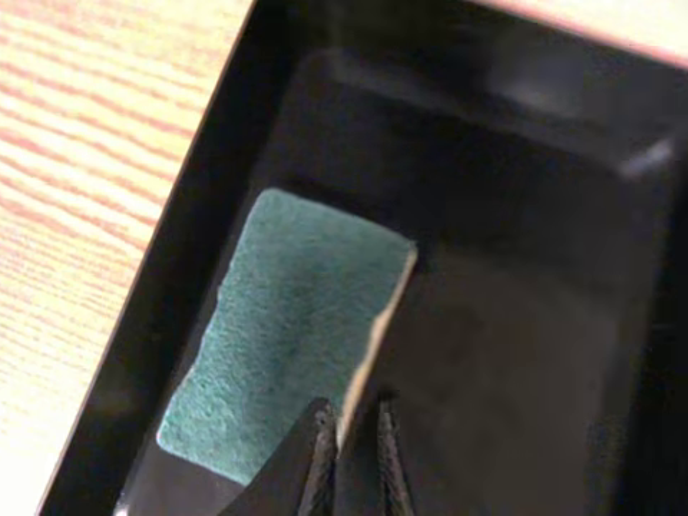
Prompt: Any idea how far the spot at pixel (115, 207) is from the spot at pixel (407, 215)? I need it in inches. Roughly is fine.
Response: Around 5 inches.

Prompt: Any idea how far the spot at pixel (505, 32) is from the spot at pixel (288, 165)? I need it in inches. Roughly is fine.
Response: Around 4 inches.

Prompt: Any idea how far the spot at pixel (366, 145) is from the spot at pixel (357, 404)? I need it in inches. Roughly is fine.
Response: Around 4 inches.

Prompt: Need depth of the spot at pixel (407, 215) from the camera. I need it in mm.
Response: That's 190 millimetres.

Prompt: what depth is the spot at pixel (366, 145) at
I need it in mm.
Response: It's roughly 196 millimetres from the lens.

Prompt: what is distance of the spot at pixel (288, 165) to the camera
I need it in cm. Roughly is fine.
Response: The camera is 19 centimetres from the spot at pixel (288, 165).

